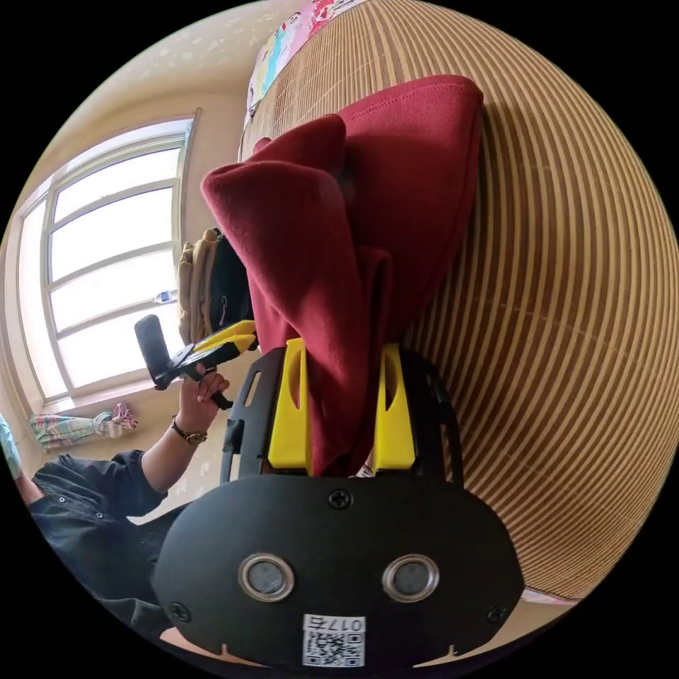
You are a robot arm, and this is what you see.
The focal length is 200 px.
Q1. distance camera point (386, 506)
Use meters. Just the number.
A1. 0.042

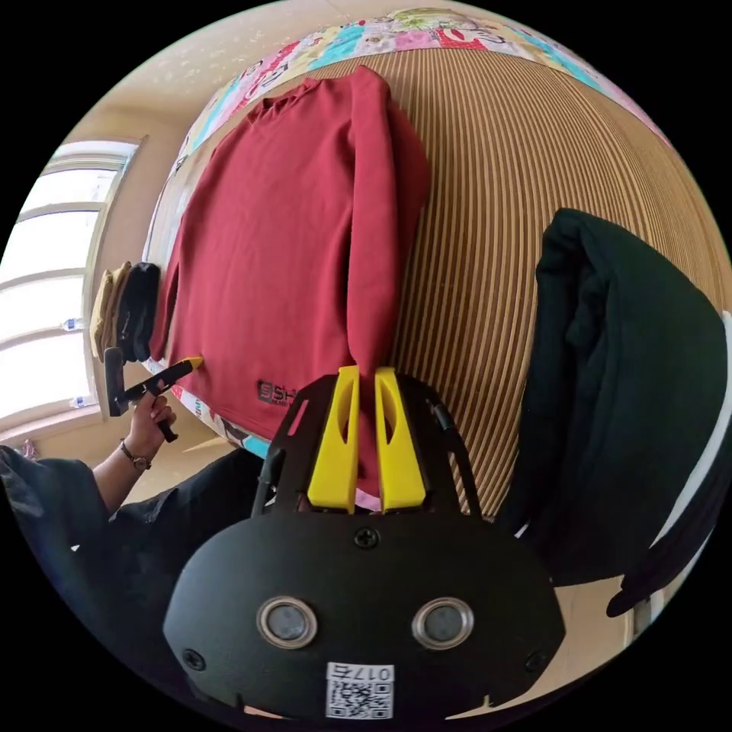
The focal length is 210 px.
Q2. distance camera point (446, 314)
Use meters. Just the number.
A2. 0.158

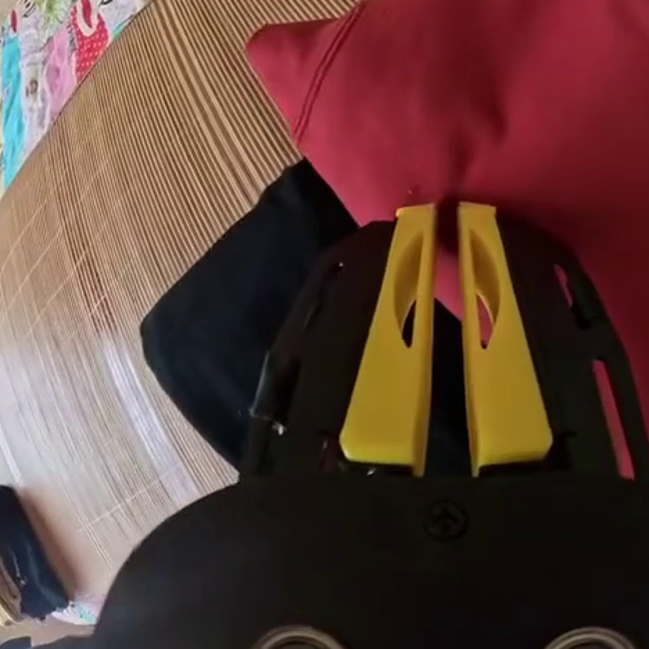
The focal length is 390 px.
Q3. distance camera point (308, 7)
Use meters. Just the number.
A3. 0.324

